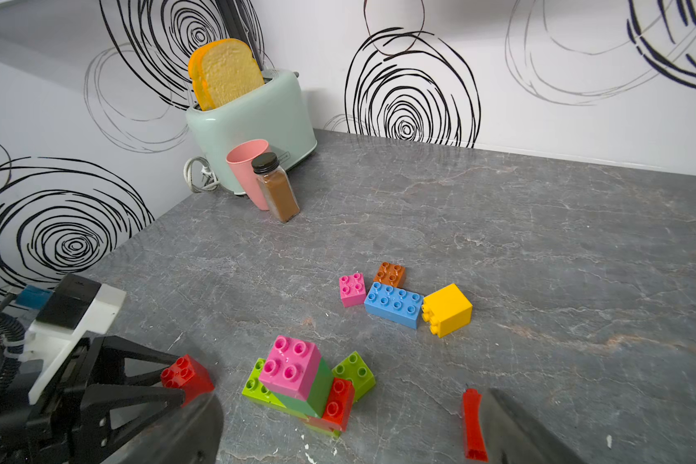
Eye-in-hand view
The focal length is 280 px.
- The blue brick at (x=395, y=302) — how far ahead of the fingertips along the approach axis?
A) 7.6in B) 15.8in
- A
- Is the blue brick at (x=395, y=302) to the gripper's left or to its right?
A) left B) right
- B
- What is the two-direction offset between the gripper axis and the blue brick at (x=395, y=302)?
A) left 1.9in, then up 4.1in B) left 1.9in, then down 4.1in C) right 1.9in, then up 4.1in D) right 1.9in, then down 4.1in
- D
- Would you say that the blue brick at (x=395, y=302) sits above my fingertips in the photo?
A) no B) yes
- B
